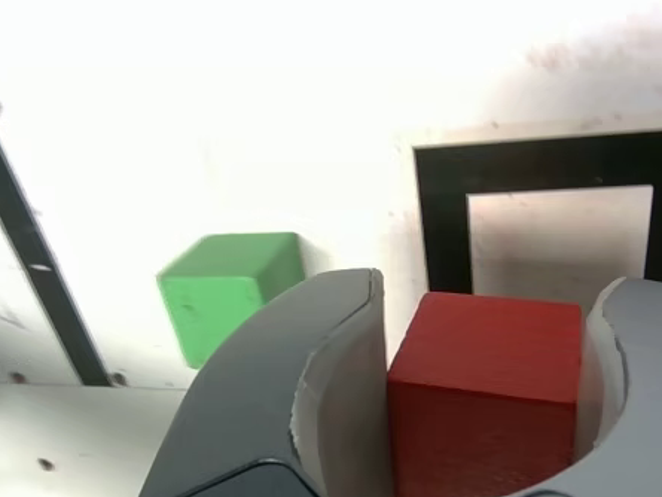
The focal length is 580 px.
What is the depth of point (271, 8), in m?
0.19
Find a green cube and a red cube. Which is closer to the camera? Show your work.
Green cube: at (228, 276), depth: about 20.1 cm
Red cube: at (496, 448), depth: about 12.1 cm
Comparison: 12.1 < 20.1
Answer: red cube
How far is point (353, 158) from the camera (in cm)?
20.9
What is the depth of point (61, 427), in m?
0.33
